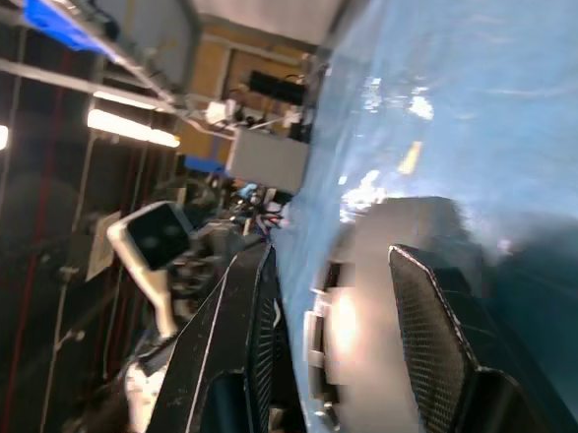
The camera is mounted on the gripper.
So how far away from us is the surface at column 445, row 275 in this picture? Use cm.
Its depth is about 7.9cm.
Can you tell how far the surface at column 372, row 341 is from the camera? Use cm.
Depth: 10.0cm.
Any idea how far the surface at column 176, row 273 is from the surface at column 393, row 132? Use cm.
I'd say 20.9cm.
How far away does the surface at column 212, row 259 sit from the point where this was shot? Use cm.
26.9cm from the camera.
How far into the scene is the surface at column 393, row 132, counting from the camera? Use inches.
I'd estimate 13.0in.
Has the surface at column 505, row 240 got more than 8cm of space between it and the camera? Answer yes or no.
Yes.
